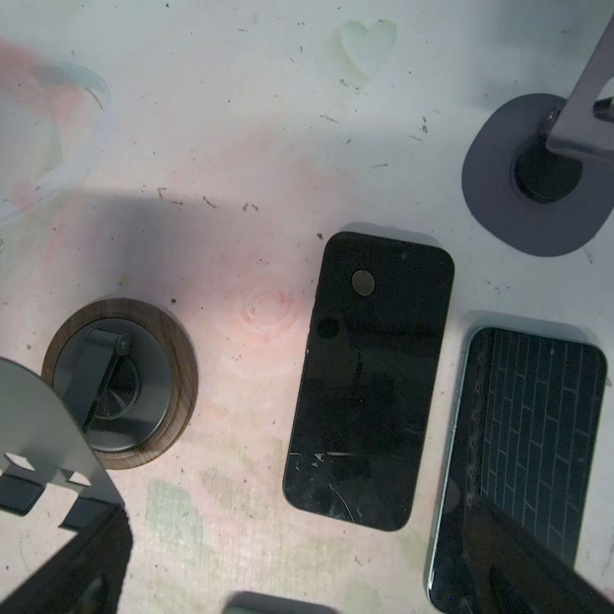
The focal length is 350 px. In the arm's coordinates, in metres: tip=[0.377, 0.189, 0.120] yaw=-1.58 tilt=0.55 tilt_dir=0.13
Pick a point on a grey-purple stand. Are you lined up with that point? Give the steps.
Grey-purple stand: pixel (538, 175)
Spot straight below the gripper: (305, 429)
Gap right in the image: about 0.130 m
Gap up in the image: about 0.134 m
Image right, in the arm's axes = (cos(yaw), sin(yaw)) = (cos(-1.58), sin(-1.58)) = (-0.009, -1.000)
Image up, in the arm's axes = (-sin(yaw), cos(yaw)) = (1.000, -0.009)
Move = gap right * image right + gap up * image up = 0.130 * (-0.009, -1.000) + 0.134 * (1.000, -0.009) = (0.133, -0.131) m
Goal = tip + move = (0.377, 0.189) + (0.133, -0.131) = (0.510, 0.058) m
Length of the move = sqrt(0.133^2 + (-0.131)^2) = 0.187 m
Lined up (within 0.02 m)? 0.187 >= 0.02, so no
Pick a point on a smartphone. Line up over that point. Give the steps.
Smartphone: pixel (527, 436)
Spot straight below the gripper: (305, 429)
Gap right in the image: about 0.120 m
Gap up in the image: about 0.000 m
Image right, in the arm's axes = (cos(yaw), sin(yaw)) = (cos(-1.58), sin(-1.58)) = (-0.009, -1.000)
Image up, in the arm's axes = (-sin(yaw), cos(yaw)) = (1.000, -0.009)
Move = gap right * image right + gap up * image up = 0.120 * (-0.009, -1.000) + 0.000 * (1.000, -0.009) = (-0.001, -0.120) m
Goal = tip + move = (0.377, 0.189) + (-0.001, -0.120) = (0.376, 0.069) m
Length of the move = sqrt((-0.001)^2 + (-0.120)^2) = 0.120 m
Lined up before moving (within 0.02 m)? 0.120 >= 0.02, so no
